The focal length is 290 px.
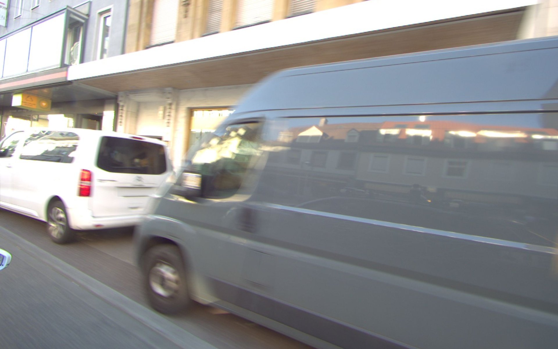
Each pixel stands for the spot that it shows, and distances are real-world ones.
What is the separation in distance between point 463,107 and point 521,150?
37cm

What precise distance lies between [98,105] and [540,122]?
13327 millimetres

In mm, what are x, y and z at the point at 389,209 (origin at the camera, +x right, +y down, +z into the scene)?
(691, 166, 1812)

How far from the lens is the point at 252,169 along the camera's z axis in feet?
7.90

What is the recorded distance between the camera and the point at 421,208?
1.71m

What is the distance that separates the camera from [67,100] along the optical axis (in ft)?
39.1

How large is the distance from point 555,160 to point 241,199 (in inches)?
77.3

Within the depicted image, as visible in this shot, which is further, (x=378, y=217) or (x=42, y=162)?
(x=42, y=162)

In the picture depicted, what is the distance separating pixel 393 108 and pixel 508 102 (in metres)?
0.59

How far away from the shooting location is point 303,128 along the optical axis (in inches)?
85.7

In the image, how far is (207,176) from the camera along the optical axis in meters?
2.71

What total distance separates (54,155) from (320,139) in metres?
5.05

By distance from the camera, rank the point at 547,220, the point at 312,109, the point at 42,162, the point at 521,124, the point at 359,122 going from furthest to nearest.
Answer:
1. the point at 42,162
2. the point at 312,109
3. the point at 359,122
4. the point at 521,124
5. the point at 547,220

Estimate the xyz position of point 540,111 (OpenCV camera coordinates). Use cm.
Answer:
(136, -36, 150)

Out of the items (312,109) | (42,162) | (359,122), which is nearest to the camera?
(359,122)

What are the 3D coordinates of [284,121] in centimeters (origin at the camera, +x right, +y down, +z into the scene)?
(4, -46, 228)

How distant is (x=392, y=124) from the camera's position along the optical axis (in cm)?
187

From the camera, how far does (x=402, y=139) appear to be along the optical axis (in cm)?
183

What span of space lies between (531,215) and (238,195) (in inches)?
73.1

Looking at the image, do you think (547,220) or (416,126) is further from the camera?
(416,126)

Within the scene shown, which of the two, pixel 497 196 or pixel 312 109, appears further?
pixel 312 109

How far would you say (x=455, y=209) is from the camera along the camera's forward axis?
1.66 meters

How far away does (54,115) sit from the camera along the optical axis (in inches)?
528
